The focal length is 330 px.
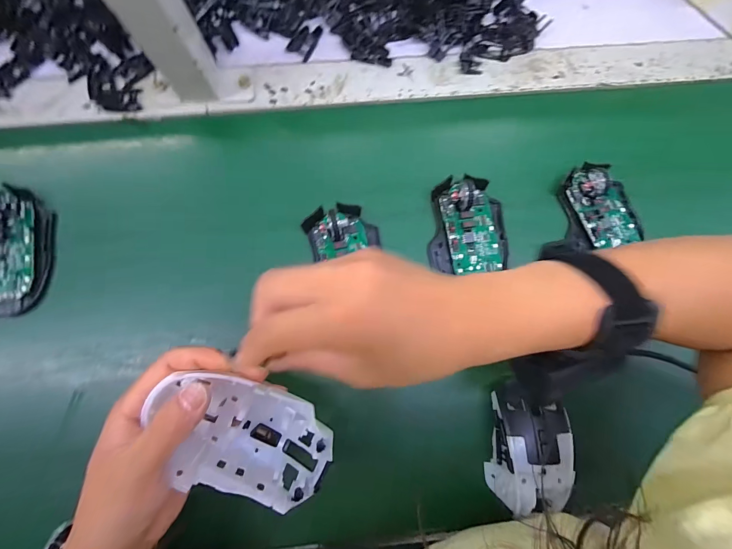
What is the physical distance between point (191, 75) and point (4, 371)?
309 mm

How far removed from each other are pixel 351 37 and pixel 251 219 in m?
0.275

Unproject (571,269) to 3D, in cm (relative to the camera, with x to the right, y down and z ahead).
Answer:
(11.4, -0.3, 18.2)

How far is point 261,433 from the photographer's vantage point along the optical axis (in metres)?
0.231

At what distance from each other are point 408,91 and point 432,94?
2.5 centimetres

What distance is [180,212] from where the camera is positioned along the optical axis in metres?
0.408

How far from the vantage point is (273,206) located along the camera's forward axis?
50.8 centimetres

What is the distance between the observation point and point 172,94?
0.325m

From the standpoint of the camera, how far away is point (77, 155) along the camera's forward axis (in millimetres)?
312

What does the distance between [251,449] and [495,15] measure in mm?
479

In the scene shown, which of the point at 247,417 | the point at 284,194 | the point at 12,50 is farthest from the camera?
the point at 284,194

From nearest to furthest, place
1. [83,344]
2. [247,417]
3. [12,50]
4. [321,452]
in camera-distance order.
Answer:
[321,452]
[247,417]
[83,344]
[12,50]

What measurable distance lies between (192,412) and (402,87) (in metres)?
0.341

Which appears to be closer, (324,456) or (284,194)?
(324,456)

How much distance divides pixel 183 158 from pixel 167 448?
0.325 metres

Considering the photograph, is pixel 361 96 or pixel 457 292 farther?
pixel 361 96

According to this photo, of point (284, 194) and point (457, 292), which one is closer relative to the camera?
point (457, 292)

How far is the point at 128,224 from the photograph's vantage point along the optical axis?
352mm

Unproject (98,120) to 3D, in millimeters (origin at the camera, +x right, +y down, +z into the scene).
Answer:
(-267, -153, 326)

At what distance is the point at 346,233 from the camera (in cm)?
30.3

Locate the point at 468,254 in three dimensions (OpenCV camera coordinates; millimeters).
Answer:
(95, -18, 303)

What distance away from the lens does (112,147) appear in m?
0.315

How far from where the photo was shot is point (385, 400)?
1.030ft
